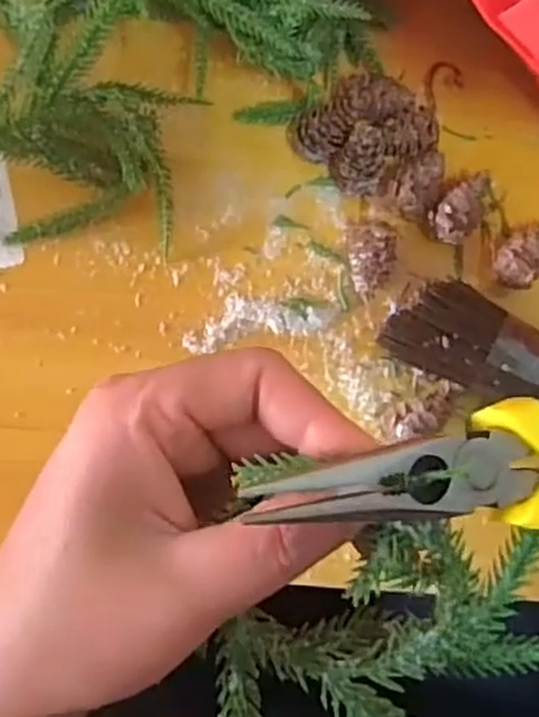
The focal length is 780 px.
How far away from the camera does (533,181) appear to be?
1.226 feet

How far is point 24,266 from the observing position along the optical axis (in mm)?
359

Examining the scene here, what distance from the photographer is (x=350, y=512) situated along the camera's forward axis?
0.176 meters

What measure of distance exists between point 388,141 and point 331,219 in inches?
1.77

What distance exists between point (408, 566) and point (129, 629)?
6.4cm

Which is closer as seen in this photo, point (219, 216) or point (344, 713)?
point (344, 713)

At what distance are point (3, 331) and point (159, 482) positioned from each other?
19.9cm

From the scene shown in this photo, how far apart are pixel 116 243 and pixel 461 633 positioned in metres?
0.239

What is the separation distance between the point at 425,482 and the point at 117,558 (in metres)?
0.073

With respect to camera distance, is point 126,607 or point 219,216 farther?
point 219,216

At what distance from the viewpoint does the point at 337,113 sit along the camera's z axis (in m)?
0.348

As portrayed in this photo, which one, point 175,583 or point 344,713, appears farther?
point 344,713

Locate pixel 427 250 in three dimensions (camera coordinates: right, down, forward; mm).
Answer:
(77, -53, 370)

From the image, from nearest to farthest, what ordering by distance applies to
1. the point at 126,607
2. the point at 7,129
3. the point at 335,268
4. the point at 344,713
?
the point at 126,607 → the point at 344,713 → the point at 7,129 → the point at 335,268

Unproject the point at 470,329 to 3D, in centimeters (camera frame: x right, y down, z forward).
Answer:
(8.9, -1.3, 33.9)

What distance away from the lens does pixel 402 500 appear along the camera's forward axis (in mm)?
176

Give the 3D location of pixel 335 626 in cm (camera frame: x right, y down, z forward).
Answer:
(1.8, 7.0, 20.9)

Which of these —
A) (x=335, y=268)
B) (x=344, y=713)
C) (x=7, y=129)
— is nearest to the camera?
(x=344, y=713)

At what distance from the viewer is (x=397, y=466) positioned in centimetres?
17.4

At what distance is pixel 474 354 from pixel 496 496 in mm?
162

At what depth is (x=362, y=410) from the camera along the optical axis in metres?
0.355

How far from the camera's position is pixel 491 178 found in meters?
0.374

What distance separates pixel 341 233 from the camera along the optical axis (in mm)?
365
